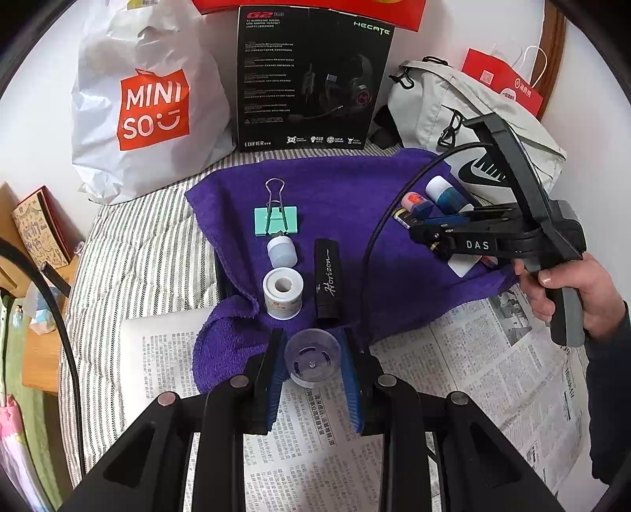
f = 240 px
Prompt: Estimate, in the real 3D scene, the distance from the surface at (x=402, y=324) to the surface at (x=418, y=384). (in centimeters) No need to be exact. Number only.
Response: 5

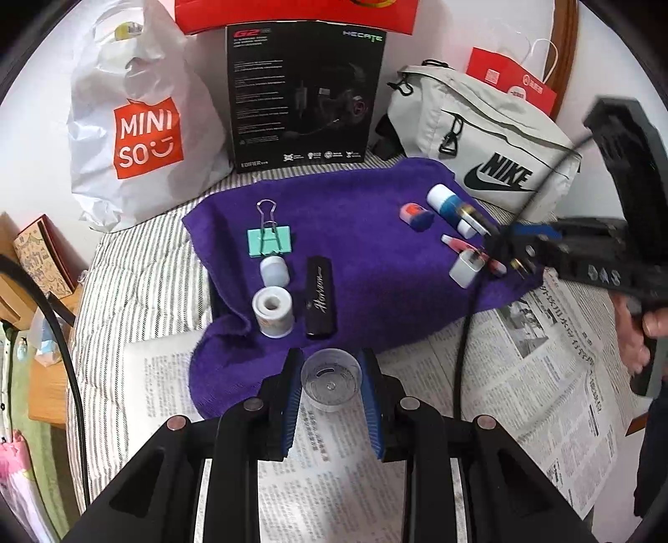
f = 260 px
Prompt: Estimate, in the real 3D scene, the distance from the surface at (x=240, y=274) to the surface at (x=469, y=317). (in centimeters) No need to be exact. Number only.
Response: 23

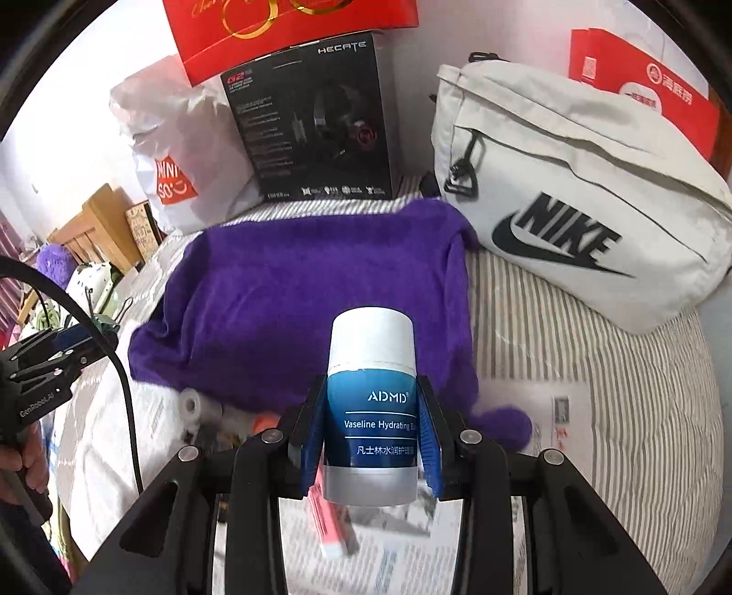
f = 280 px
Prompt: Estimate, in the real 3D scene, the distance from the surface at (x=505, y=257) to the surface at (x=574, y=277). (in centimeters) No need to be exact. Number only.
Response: 8

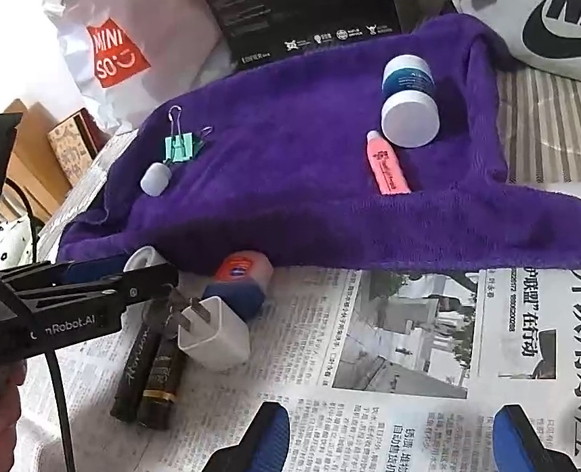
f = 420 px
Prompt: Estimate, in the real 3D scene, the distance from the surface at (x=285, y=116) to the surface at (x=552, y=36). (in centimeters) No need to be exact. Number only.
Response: 22

